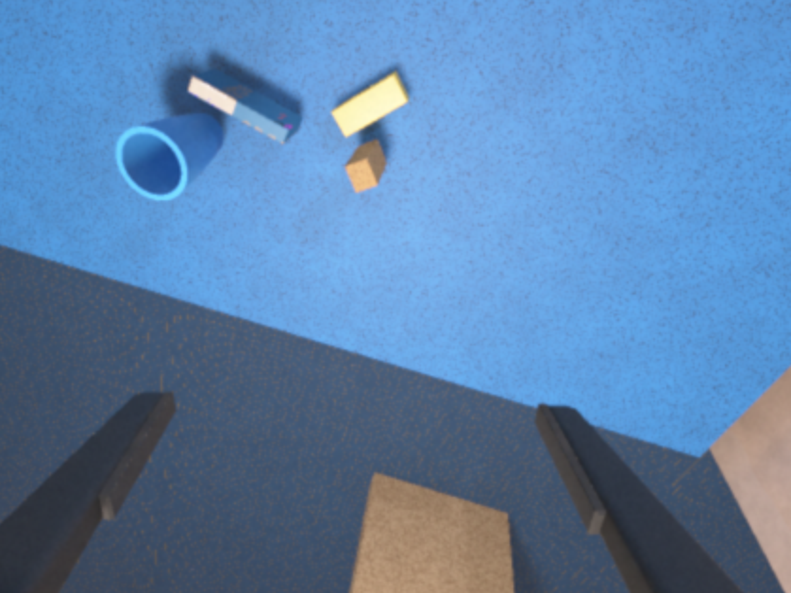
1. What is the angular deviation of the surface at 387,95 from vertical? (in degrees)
90°
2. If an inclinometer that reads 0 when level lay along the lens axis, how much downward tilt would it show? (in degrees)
57°
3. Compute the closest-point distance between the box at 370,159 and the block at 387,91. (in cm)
1.5cm
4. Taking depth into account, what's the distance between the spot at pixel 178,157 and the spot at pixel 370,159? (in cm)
15.8cm
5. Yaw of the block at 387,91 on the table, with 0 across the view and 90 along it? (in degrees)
29°
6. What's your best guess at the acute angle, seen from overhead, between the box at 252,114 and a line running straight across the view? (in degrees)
29°
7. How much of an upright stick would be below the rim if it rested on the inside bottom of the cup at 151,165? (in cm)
9.3cm
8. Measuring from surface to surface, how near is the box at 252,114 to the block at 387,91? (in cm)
3.2cm
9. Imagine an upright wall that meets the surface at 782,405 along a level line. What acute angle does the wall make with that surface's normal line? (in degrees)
90°
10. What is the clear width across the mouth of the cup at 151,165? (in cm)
5.2cm
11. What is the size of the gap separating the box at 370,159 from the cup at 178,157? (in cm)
12.5cm
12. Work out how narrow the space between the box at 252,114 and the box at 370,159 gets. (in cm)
5.7cm
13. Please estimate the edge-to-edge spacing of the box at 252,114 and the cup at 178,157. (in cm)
2.3cm
